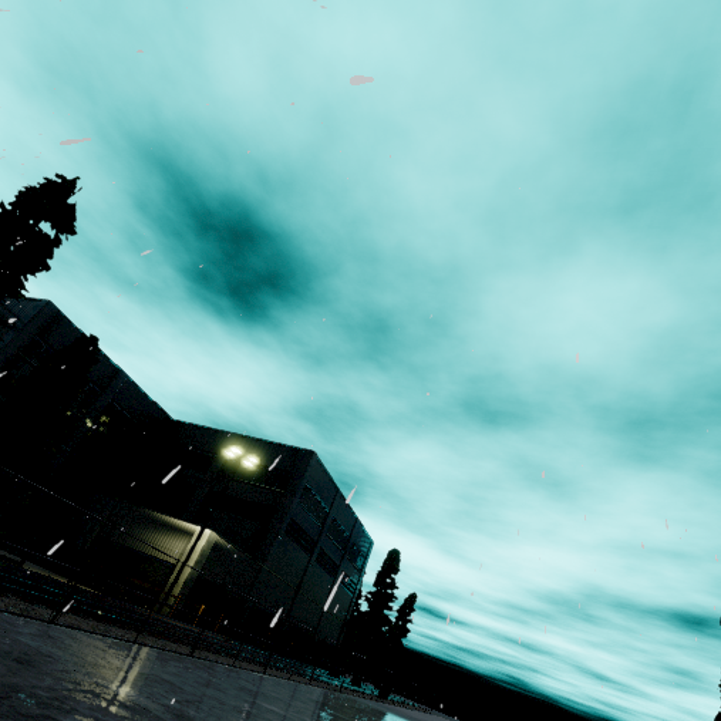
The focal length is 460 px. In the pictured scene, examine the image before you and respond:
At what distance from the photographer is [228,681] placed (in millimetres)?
10135

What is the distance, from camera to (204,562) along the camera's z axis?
89.3 feet

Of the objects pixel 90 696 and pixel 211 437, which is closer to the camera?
pixel 90 696

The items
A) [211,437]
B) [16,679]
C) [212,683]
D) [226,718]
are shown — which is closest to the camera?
[16,679]

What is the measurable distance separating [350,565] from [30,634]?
160 ft

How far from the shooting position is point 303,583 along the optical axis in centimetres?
3997

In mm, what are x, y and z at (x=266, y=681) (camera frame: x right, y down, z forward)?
(-2909, 10103, 13436)

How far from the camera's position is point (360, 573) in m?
54.2

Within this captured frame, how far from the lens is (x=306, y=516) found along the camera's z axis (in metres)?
39.4

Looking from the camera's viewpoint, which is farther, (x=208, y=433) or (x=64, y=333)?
(x=208, y=433)

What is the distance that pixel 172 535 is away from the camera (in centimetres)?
2811

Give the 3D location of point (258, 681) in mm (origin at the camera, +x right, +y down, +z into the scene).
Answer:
(-2958, 9415, 12526)

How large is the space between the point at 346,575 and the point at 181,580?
93.1 ft

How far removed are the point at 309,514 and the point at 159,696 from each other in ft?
115

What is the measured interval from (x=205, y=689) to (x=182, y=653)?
17.7 ft

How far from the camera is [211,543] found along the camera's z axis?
90.8ft

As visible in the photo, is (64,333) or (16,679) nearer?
(16,679)

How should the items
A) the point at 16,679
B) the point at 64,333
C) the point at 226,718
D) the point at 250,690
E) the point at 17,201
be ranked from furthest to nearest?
the point at 64,333, the point at 17,201, the point at 250,690, the point at 226,718, the point at 16,679

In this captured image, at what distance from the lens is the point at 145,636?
12202mm

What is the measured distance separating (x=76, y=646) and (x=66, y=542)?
2805cm

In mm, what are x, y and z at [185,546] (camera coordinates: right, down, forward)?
(-10751, 11769, 27398)

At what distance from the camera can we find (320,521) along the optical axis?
42.5m

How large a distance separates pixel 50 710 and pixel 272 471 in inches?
1418
